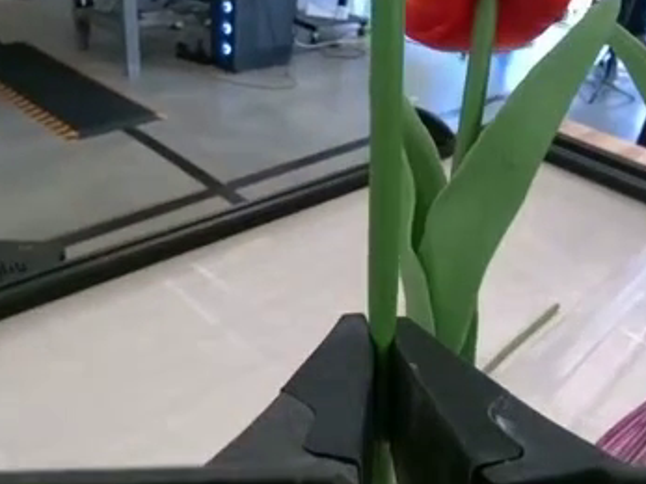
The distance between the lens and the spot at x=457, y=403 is 0.071 m.
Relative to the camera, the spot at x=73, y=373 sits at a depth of 0.391 m.
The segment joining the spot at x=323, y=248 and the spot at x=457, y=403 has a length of 0.472 m.
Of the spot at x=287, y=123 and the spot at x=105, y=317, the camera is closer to the spot at x=105, y=317.
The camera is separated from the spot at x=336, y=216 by 0.588 m.
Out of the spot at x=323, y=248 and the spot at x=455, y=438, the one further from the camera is the spot at x=323, y=248.
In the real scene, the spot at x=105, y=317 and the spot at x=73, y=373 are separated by 0.058 m, point to point.
